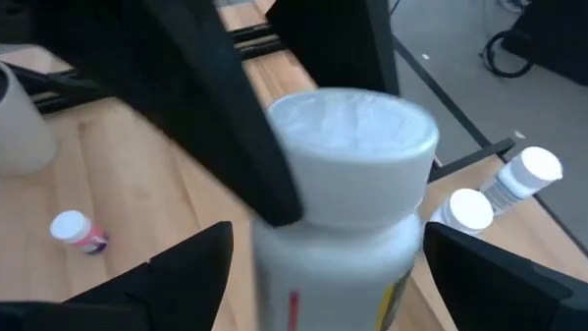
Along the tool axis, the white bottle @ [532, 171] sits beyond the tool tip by 19.3 centimetres.
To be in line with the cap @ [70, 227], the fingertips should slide 29.7 centimetres to the left.
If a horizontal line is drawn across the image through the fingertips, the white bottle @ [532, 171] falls above it.
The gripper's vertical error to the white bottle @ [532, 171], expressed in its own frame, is 4.3 centimetres down.
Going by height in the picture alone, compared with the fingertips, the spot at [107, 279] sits lower.
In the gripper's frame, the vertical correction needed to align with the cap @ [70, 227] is 13.6 centimetres down.
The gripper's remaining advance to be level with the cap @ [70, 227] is 24.8 centimetres.
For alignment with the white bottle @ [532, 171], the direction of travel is right.
